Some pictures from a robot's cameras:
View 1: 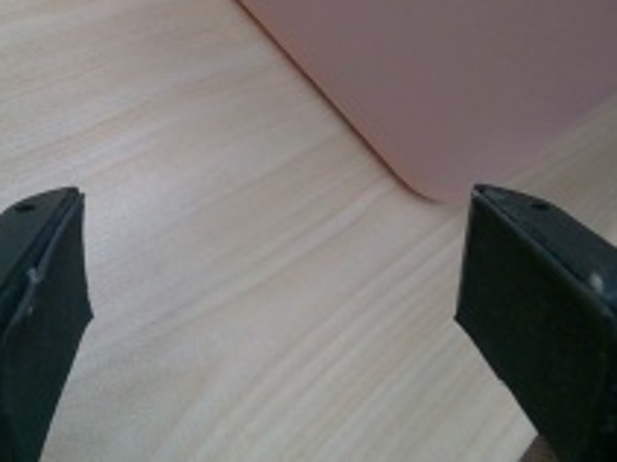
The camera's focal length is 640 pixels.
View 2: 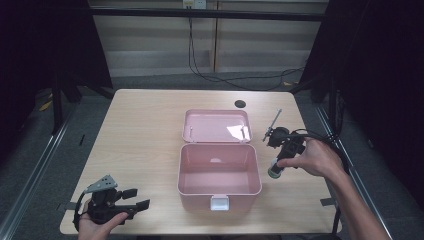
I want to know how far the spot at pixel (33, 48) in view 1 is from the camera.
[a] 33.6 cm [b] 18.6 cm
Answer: [b] 18.6 cm
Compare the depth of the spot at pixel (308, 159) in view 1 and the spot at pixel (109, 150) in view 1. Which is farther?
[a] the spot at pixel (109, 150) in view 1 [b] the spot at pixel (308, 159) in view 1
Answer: [b] the spot at pixel (308, 159) in view 1
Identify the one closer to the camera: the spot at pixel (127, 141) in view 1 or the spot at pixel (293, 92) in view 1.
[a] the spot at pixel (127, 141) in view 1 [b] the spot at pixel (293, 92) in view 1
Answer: [a] the spot at pixel (127, 141) in view 1
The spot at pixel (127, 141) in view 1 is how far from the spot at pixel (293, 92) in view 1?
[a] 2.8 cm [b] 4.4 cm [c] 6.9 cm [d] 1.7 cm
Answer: [c] 6.9 cm
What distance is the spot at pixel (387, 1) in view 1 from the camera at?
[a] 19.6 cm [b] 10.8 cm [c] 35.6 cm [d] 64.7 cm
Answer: [a] 19.6 cm
